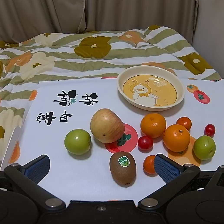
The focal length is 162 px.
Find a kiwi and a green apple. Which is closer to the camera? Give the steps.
Kiwi: at (122, 169), depth ≈ 27.4 cm
Green apple: at (77, 141), depth ≈ 31.1 cm
Compare the depths: 27.4 < 31.1
Answer: kiwi
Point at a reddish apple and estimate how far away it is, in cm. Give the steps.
Location: (106, 128)
Edge pixels: (93, 114), (118, 139)
Apparent size = sqrt((118 - 93)^2 + (139 - 114)^2) = 35 px
Physical size ≈ 7.1 cm
Depth = focal length * physical size / apparent size = 162 * 7.1 / 35 = 32.9 cm
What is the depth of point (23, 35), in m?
1.319
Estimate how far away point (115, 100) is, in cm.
44.4
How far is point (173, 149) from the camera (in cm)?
30.8
